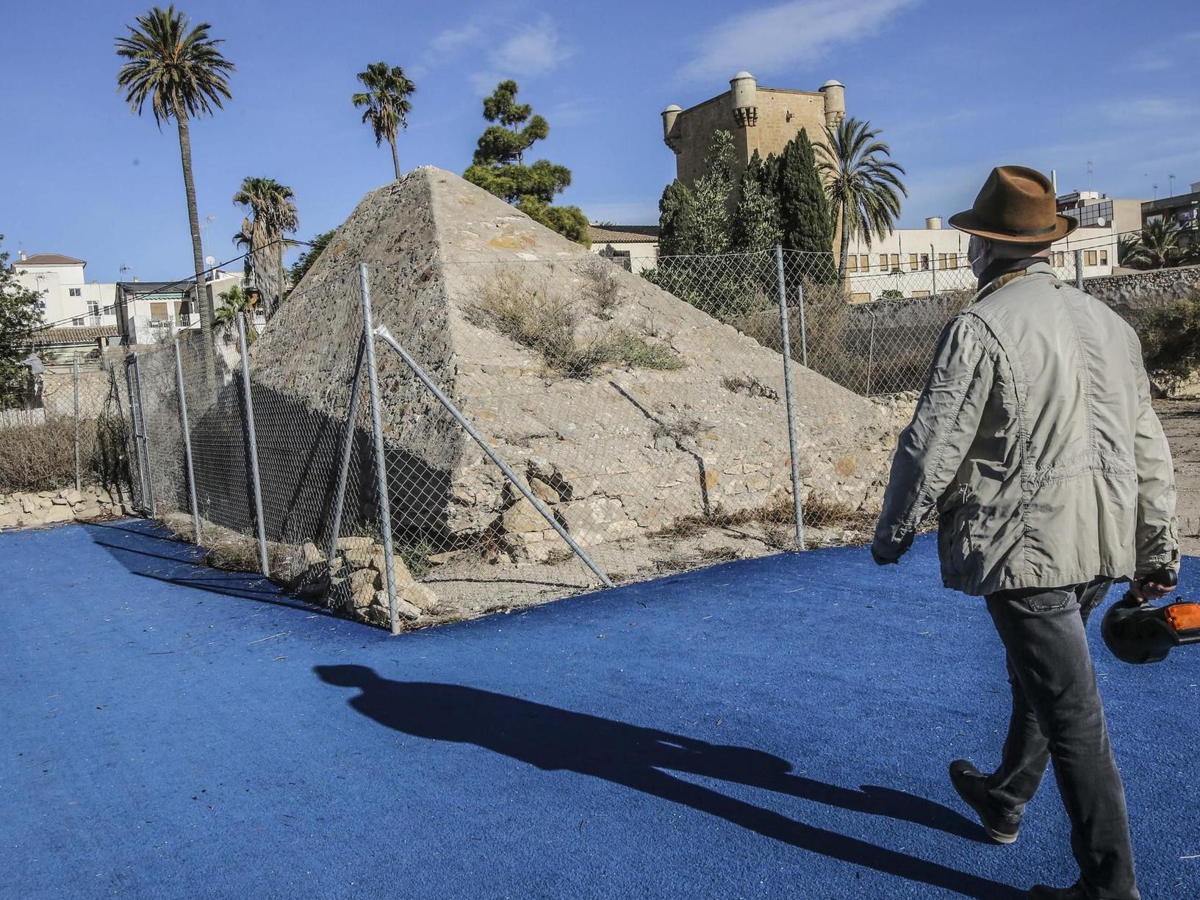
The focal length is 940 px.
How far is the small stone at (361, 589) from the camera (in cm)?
685.2
